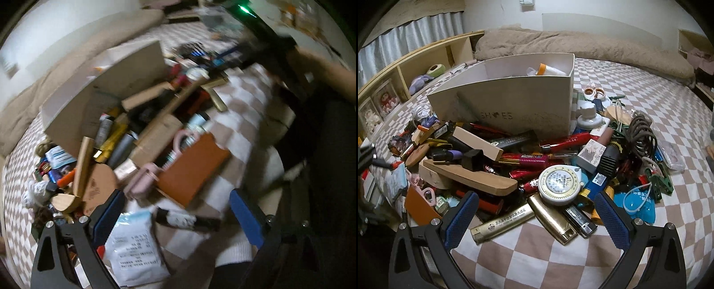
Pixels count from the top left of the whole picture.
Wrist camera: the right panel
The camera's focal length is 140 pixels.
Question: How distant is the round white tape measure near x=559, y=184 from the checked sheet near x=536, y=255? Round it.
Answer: 9 centimeters

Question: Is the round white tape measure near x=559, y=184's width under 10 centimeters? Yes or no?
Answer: yes

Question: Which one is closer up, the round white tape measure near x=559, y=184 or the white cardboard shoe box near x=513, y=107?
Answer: the round white tape measure

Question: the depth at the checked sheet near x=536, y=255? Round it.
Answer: 12 centimeters

